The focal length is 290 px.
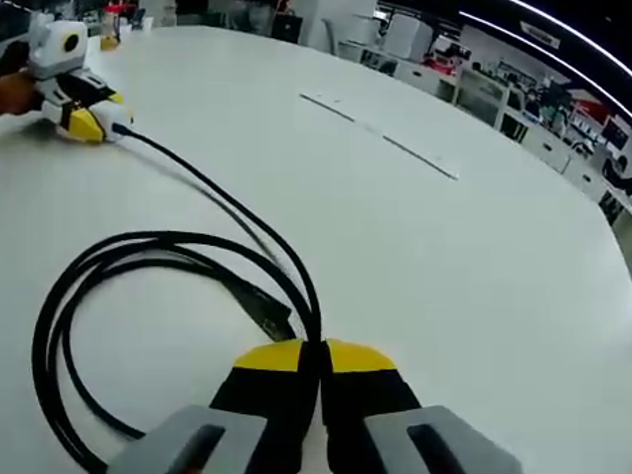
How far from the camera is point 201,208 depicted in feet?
0.68

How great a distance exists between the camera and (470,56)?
4.83 meters

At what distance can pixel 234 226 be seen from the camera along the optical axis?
0.20 meters

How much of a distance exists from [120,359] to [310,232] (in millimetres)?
156

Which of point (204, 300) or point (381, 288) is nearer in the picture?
point (204, 300)

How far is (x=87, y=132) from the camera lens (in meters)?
0.21

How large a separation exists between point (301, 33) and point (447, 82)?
171.3 centimetres

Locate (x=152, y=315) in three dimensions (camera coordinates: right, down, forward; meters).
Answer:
(-0.090, 0.045, 0.137)

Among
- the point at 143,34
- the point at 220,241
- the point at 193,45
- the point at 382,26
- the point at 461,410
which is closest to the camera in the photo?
the point at 461,410

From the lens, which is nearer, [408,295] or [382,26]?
[408,295]

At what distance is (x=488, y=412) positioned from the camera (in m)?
0.13

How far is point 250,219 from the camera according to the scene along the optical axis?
205 mm

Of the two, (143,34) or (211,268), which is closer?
(211,268)

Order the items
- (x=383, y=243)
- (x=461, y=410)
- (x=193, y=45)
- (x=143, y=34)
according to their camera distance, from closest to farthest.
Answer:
(x=461, y=410) → (x=383, y=243) → (x=193, y=45) → (x=143, y=34)

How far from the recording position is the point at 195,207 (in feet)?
0.68

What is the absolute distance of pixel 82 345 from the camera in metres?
0.11

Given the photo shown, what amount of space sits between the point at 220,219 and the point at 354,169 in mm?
163

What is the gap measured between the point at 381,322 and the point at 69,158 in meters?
0.33

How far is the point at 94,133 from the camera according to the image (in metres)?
0.22

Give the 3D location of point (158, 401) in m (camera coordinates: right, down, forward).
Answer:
(-0.074, 0.080, 0.105)

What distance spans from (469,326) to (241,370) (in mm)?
166

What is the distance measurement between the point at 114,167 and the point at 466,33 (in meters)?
7.22

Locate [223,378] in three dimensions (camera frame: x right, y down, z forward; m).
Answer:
(-0.045, 0.071, 0.125)
